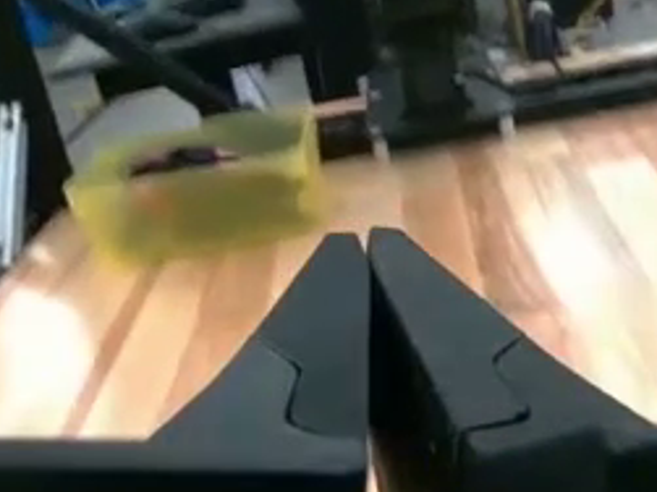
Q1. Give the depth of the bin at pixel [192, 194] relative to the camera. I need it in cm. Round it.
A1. 61 centimeters

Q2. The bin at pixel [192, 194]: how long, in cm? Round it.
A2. 19 centimeters

